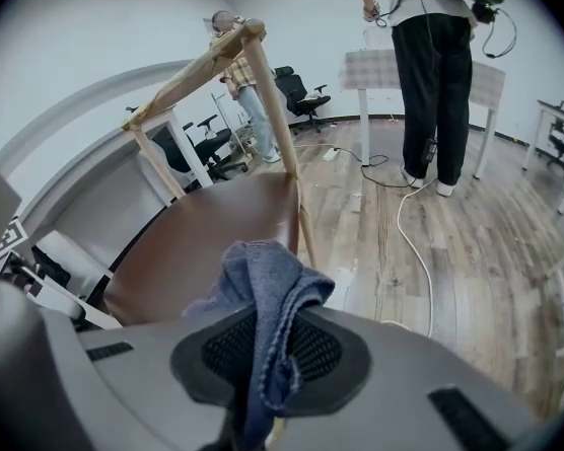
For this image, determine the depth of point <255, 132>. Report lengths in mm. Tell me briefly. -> About 1398 millimeters from the camera.
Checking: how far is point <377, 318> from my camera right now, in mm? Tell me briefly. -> Roughly 398 millimeters.
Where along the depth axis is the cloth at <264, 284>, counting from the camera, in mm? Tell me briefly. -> I'd say 92 millimeters.
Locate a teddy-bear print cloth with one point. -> This photo doesn't show any teddy-bear print cloth.
